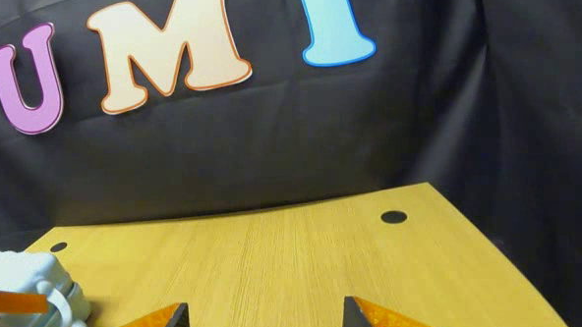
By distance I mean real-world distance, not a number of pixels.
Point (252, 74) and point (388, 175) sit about 17.9 in from each other.
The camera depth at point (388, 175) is 31.8 in.
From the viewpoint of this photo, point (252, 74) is 26.8 in away.
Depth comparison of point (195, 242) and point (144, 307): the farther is point (195, 242).
